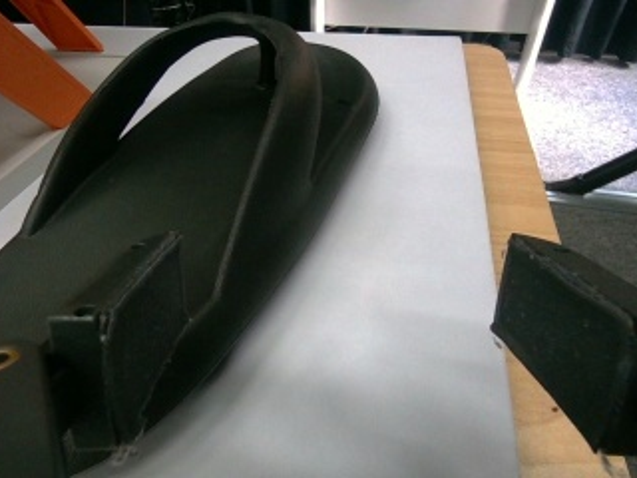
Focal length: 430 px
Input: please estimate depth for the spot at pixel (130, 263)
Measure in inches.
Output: It's about 3.1 in away.
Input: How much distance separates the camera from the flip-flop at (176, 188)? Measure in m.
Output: The camera is 0.176 m from the flip-flop at (176, 188).
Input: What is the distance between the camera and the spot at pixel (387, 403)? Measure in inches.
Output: Roughly 5.3 in.
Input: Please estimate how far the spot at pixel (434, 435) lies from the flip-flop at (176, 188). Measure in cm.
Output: Approximately 13.1 cm.
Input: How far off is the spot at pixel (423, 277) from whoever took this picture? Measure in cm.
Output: Estimated at 17.3 cm.
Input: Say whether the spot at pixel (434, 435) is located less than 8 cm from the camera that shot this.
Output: No.
